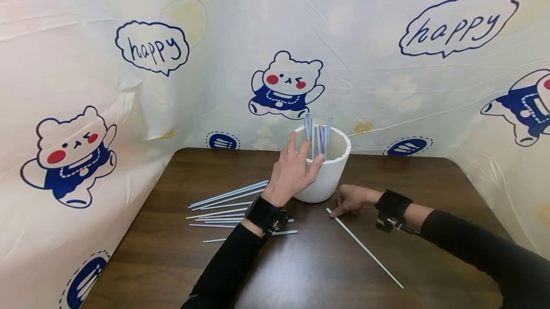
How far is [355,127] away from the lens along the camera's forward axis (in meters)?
0.62

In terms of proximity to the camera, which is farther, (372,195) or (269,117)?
(269,117)

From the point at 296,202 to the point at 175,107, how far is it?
18.11 inches

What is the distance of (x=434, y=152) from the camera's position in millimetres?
701

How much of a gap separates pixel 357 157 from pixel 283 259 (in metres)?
0.48

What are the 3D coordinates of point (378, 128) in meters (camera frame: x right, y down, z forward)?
(0.315, -0.088, 0.624)

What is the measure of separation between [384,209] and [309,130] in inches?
10.59

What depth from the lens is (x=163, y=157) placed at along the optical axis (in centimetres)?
70.6

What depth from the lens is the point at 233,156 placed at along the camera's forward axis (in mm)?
767

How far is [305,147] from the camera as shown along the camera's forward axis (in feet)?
1.46

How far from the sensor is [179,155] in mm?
761

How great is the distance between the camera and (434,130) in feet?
2.02

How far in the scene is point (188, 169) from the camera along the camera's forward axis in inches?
28.18

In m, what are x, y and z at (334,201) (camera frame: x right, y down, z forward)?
(0.171, 0.155, 0.590)

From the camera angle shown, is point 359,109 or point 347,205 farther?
point 359,109

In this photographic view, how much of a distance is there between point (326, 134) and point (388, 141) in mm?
285

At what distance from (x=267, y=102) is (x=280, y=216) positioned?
34.5 centimetres

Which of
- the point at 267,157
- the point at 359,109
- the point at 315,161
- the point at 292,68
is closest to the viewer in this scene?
the point at 315,161

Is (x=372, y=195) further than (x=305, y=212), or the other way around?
(x=305, y=212)

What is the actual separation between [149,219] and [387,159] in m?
0.81

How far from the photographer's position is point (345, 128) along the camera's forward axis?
0.64 metres

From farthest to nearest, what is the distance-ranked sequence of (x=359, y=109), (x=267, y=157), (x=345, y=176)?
(x=267, y=157) > (x=345, y=176) > (x=359, y=109)

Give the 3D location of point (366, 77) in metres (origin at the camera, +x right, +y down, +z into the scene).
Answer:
(0.213, -0.203, 0.479)
